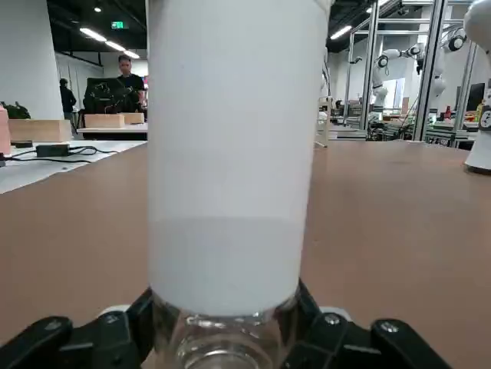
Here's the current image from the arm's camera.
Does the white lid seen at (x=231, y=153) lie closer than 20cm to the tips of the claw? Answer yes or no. yes
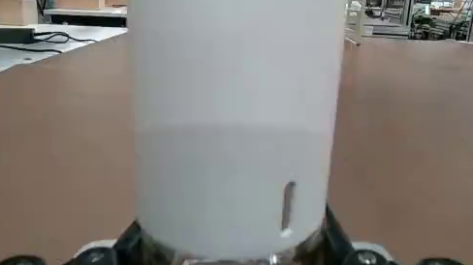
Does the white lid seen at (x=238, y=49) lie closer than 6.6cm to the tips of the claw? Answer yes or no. no
